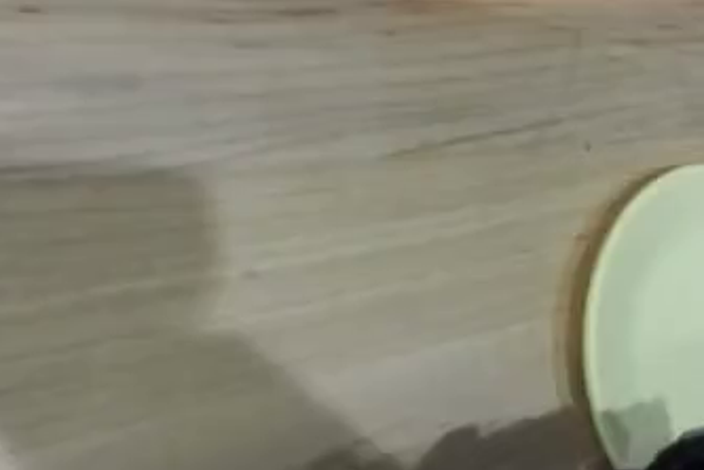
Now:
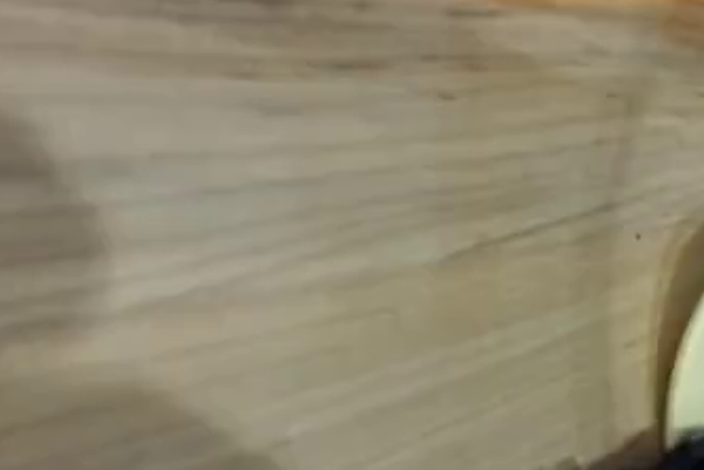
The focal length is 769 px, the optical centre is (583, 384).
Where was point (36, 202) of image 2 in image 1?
[79, 103]
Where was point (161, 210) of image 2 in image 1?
[161, 111]
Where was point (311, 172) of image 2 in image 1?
[273, 88]
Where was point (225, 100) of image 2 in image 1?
[206, 38]
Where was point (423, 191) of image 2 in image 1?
[368, 104]
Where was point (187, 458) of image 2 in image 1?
[180, 275]
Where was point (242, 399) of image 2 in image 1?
[220, 241]
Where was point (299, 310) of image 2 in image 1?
[263, 184]
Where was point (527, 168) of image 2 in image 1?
[467, 88]
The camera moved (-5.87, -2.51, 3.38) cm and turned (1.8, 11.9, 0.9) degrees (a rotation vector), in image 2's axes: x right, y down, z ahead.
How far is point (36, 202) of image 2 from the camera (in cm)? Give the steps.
In image 1: (79, 103)
Lens distortion: small
Without the rotation = (79, 103) rotated by (-1.8, -11.9, -0.9) degrees = (-186, 92)
Disparity in x = -186 - 36 = -222 px
Pixels from centre = -186 - 583 = -769 px
Depth = (focal length × move right - pixels from centre × move ahead) / disparity = (769 × (-5.87) - (-769) × 3.38) / (-222) = (-4514.03 - (-2599.22)) / (-222) = -1914.81 / (-222) = 8.6 cm
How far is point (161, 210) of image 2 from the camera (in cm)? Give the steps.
In image 1: (161, 111)
Lens distortion: small
Without the rotation = (161, 111) rotated by (-1.8, -11.9, -0.9) degrees = (-76, 107)
Disparity in x = -76 - 161 = -237 px
Pixels from centre = -76 - 583 = -659 px
Depth = (focal length × move right - pixels from centre × move ahead) / disparity = (769 × (-5.87) - (-659) × 3.38) / (-237) = (-4514.03 - (-2227.42)) / (-237) = -2286.61 / (-237) = 9.6 cm
